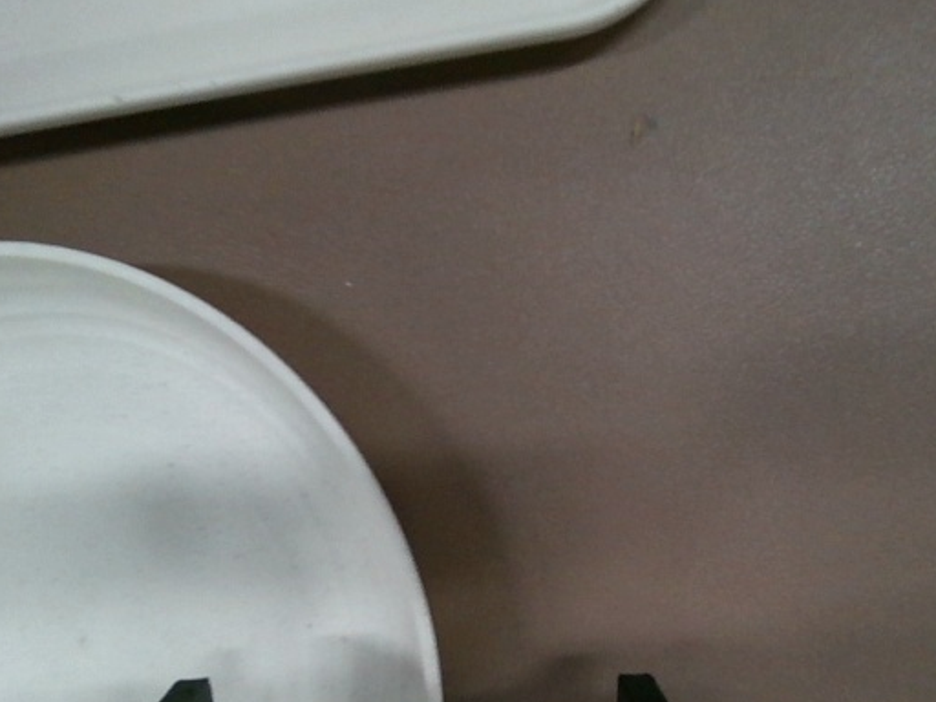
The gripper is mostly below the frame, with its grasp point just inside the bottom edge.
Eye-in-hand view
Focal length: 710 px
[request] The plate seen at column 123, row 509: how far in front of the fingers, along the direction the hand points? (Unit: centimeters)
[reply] 1.9 centimeters
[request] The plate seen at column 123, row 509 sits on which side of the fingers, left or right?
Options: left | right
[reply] left
